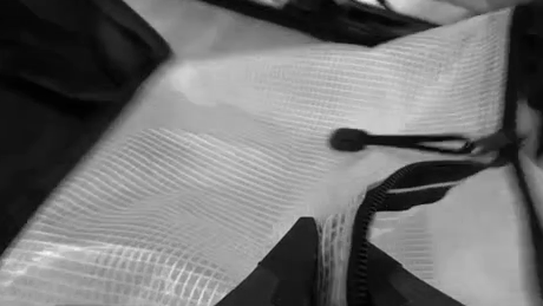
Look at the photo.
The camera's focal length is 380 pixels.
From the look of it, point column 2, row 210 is 0.231m from the camera.
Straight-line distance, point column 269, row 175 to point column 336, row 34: 0.223m.
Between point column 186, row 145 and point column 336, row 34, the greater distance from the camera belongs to point column 336, row 34.
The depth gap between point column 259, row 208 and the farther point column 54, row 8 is 0.073m.
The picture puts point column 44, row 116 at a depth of 0.301m.
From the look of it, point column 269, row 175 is 0.268m from the camera.
